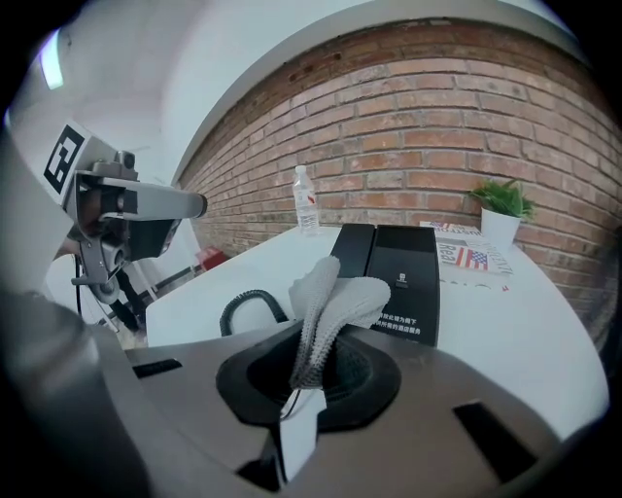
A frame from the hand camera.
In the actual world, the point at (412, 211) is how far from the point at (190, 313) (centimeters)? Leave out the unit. 60.3
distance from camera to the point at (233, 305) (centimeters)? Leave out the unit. 21.2
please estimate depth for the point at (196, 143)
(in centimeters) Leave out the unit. 82.6
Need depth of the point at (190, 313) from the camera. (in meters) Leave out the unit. 0.211
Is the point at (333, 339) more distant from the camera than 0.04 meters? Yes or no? Yes
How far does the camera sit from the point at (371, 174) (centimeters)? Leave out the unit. 41.3
